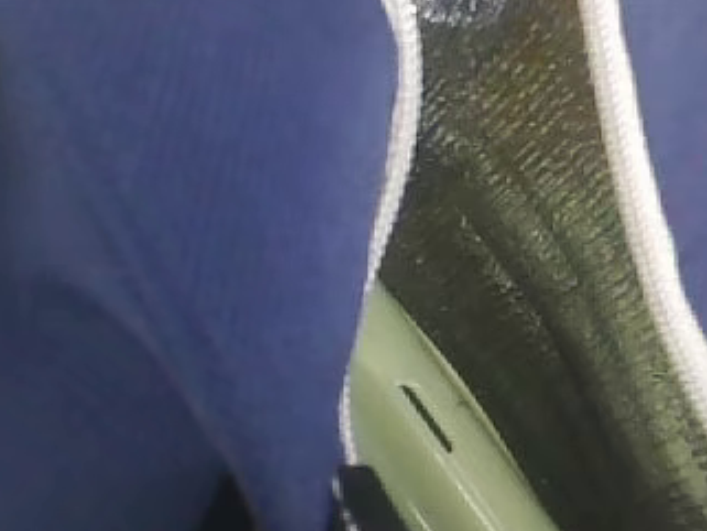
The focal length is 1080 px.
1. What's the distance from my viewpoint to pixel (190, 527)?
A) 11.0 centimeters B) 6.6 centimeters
A
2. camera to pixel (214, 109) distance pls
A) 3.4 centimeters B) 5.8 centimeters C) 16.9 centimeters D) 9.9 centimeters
D
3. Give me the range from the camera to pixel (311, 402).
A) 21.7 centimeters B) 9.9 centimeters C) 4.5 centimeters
B
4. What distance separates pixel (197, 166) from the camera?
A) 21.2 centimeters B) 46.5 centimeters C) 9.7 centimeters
C
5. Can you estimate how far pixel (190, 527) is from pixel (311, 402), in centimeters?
2.2 centimeters
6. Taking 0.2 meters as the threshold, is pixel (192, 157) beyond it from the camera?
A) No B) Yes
A
